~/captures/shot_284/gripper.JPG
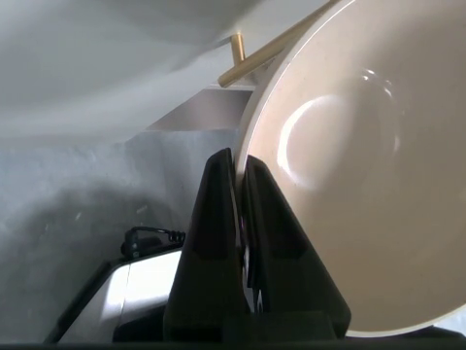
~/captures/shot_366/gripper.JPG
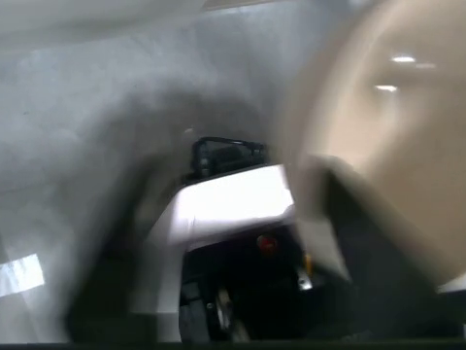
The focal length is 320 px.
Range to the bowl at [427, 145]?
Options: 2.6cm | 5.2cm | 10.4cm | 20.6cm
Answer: 20.6cm
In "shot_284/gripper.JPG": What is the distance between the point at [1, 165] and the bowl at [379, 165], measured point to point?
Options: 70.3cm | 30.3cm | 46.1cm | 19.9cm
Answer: 70.3cm
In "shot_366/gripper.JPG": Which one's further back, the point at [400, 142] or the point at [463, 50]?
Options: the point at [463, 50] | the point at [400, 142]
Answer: the point at [400, 142]
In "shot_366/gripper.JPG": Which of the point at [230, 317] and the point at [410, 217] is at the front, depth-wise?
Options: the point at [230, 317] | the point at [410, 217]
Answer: the point at [410, 217]
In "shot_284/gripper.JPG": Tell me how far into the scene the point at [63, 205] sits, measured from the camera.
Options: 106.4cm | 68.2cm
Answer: 68.2cm
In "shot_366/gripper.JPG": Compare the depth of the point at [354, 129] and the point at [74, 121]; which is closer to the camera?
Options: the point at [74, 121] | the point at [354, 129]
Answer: the point at [354, 129]
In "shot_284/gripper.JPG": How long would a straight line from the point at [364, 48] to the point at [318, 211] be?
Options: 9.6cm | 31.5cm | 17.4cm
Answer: 9.6cm
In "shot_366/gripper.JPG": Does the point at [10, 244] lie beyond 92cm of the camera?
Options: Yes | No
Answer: No
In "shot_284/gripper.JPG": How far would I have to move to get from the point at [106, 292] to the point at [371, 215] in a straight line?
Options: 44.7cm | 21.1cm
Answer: 44.7cm
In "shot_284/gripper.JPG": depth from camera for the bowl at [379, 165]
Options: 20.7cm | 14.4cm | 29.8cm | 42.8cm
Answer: 20.7cm
